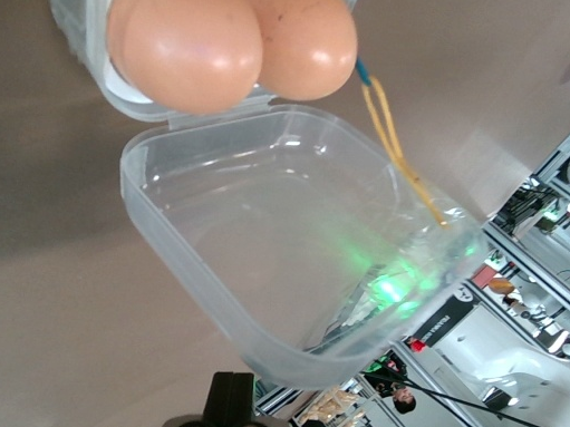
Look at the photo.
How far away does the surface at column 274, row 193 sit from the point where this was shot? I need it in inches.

approximately 7.0 inches

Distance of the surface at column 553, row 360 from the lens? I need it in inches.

approximately 27.7 inches

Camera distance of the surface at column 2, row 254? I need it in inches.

approximately 7.3 inches

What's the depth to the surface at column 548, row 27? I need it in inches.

approximately 18.4 inches

